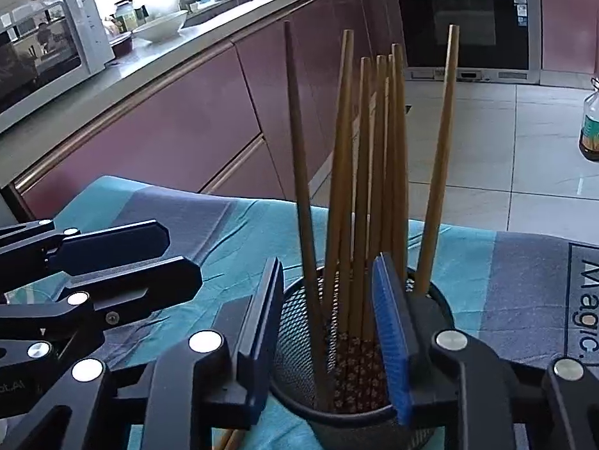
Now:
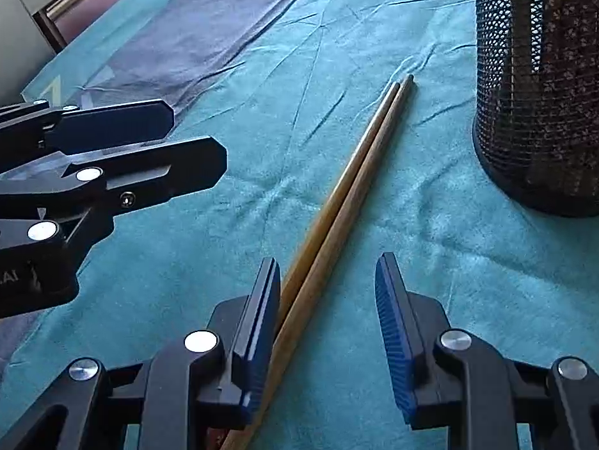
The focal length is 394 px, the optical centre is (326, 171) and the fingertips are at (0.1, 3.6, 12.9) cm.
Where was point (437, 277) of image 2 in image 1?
out of view
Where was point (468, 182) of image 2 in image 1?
[301, 441]
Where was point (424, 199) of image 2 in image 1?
out of view
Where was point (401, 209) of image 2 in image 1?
out of view
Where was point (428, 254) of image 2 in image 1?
out of view
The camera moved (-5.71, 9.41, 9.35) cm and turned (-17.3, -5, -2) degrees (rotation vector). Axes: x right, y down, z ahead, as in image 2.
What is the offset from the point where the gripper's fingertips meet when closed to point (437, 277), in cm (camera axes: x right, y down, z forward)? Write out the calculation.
Same point in image 1: out of view, so can't triangulate
Estimated depth ≈ 12.9 cm
Right of the camera ≈ 3.8 cm
Down from the camera ≈ 3.6 cm
Offset = (right, down, depth) - fingertips = (3.8, 3.6, 12.9) - (0.1, 3.6, 12.9) = (3.7, 0.0, 0.0) cm
Between the fingers? maybe
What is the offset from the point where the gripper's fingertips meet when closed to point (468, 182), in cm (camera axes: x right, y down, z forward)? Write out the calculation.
Same point in image 1: (301, 441)
Lens distortion: too large to triangulate
Estimated depth ≈ 14.9 cm
Right of the camera ≈ 5.6 cm
Down from the camera ≈ 0.4 cm
Offset = (right, down, depth) - fingertips = (5.6, 0.4, 14.9) - (0.1, 3.6, 12.9) = (5.5, -3.2, 2.0) cm
Between the fingers? no
